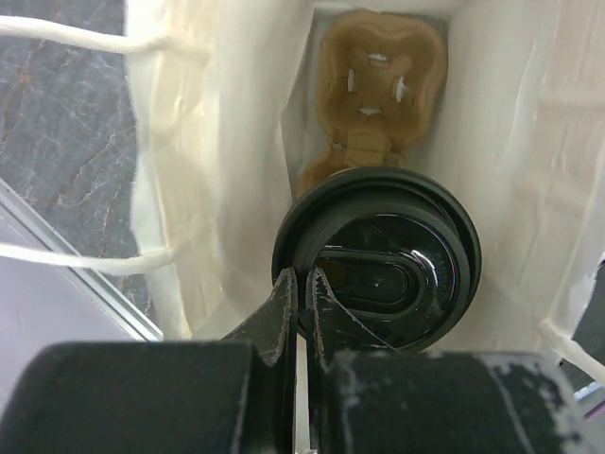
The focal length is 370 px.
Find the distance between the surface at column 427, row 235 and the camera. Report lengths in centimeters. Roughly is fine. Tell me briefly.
The camera is 14 cm from the surface at column 427, row 235.
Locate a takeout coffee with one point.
column 377, row 276
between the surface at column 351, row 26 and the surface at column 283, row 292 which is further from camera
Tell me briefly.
The farther one is the surface at column 351, row 26.
